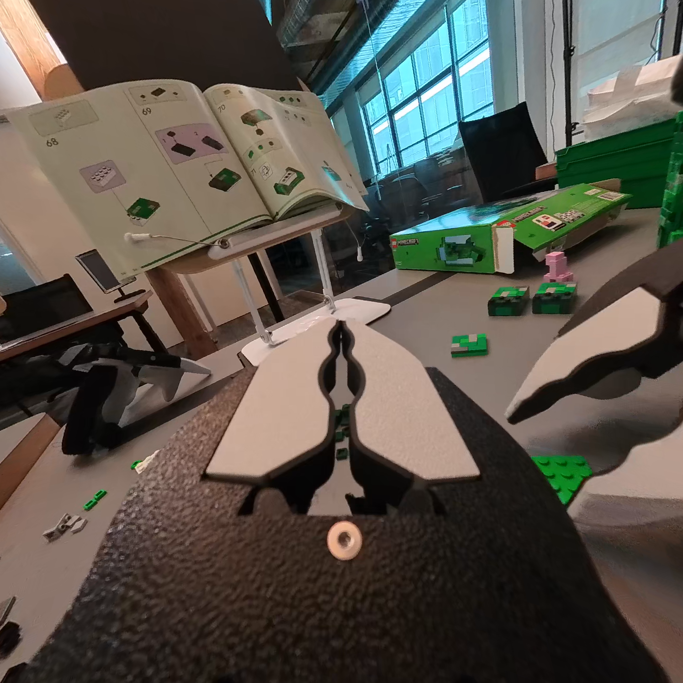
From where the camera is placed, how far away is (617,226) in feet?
1.549

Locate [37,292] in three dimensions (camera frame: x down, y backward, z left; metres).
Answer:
(-0.338, -1.965, 2.082)

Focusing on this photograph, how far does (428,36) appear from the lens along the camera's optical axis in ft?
13.566

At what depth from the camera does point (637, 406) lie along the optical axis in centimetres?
17.8

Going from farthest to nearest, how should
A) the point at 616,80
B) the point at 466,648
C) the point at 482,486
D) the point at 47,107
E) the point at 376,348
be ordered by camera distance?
the point at 616,80
the point at 47,107
the point at 376,348
the point at 482,486
the point at 466,648

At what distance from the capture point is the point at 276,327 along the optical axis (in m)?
0.554

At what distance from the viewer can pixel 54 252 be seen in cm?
282.5

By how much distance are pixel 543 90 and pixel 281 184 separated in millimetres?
4608

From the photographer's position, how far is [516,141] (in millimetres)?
1321

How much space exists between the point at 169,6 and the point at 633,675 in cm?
59.8

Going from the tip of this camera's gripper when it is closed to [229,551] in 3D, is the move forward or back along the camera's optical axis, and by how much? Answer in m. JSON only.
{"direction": "back", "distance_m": 0.096}

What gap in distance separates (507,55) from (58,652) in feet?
16.356

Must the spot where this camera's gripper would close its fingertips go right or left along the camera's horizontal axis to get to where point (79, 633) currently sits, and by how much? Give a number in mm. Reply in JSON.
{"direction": "left", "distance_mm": 40}

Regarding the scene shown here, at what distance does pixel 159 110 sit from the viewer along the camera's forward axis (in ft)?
1.020

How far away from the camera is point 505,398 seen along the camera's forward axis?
216 millimetres

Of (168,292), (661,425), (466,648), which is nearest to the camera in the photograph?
(466,648)

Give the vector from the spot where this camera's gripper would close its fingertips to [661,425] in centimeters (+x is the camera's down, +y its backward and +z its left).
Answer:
(5.7, -1.9, -18.0)

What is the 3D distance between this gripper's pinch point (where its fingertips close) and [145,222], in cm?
28.8

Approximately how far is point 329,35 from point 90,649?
6.016 meters

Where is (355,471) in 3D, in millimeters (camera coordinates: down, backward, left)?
(35, -77, -4)

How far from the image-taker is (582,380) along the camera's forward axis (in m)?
0.148

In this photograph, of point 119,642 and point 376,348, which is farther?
point 376,348

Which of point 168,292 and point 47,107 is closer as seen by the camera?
point 47,107

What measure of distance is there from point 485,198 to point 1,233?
13.133 ft

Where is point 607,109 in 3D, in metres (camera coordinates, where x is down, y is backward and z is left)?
(-0.392, -0.484, -0.449)

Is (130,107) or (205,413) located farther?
(130,107)

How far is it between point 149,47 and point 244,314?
3.633 metres
